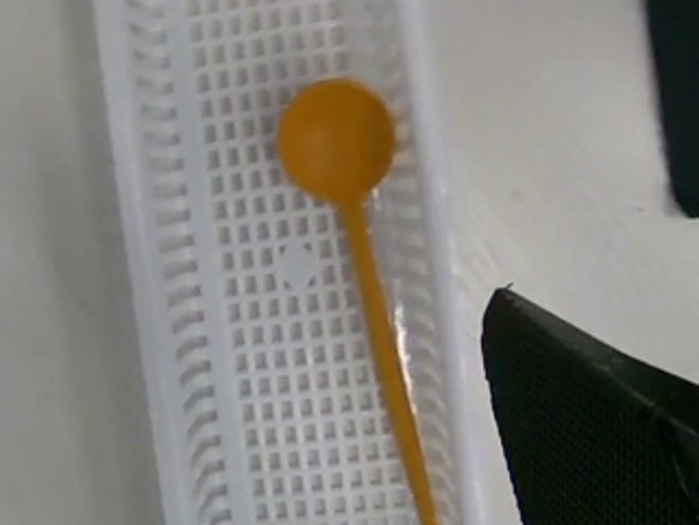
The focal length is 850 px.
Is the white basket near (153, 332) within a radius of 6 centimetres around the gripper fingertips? nope
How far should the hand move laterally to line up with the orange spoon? 4.7 centimetres right
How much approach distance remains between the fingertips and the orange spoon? 9.8 centimetres
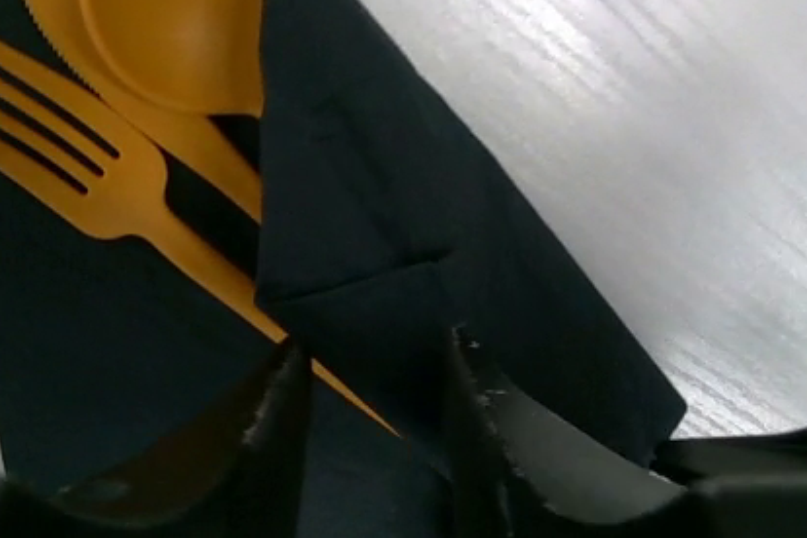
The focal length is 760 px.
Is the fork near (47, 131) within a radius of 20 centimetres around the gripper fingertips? yep
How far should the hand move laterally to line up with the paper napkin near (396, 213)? 0.5 centimetres right
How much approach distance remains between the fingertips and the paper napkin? 2.0 centimetres
